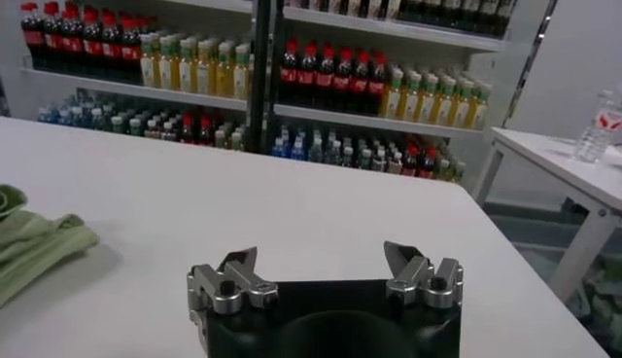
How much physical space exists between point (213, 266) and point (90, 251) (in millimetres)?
130

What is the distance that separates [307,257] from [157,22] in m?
1.489

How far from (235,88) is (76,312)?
3.683ft

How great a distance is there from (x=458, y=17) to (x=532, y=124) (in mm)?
1066

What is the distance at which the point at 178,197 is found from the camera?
0.454 m

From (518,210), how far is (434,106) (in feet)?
4.496

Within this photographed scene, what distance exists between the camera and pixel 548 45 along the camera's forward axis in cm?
172.4

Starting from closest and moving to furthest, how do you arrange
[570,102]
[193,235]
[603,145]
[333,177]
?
[193,235]
[333,177]
[603,145]
[570,102]

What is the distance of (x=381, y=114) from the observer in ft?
4.354

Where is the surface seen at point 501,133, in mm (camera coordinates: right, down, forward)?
(658, -163, 1110)

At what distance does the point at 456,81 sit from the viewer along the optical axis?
129.5 cm

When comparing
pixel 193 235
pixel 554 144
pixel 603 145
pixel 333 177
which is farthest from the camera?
pixel 554 144

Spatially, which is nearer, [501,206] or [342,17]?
[342,17]

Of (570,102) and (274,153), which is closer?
(274,153)

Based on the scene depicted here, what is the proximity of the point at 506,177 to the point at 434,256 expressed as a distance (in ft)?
6.576

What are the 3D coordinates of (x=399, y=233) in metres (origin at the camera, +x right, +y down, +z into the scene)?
(0.121, 0.076, 0.452)

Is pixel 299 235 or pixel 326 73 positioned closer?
pixel 299 235

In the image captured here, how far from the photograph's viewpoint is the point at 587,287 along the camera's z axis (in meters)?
1.127

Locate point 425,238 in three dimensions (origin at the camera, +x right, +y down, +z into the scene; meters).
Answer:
(0.157, 0.083, 0.452)

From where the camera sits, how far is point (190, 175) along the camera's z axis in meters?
0.517

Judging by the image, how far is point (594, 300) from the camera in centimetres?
110.4

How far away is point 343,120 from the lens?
1300mm

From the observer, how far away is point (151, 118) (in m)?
1.406
